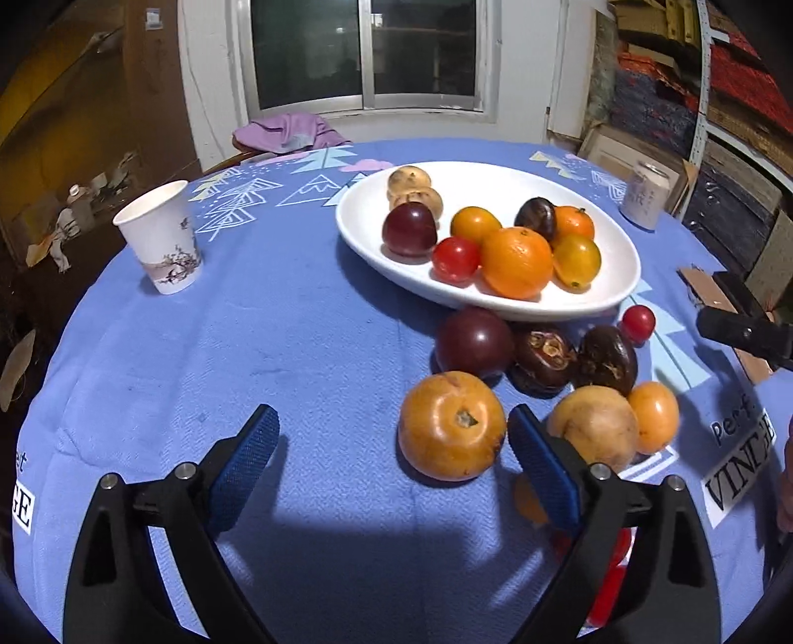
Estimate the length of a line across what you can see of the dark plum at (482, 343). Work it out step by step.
True size: about 3.9 cm
Edges: (436, 334), (514, 350)
Apparent size = sqrt((514 - 436)^2 + (350 - 334)^2) = 80 px
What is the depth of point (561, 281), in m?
0.195
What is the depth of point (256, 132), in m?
0.839
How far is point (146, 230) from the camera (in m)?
0.168
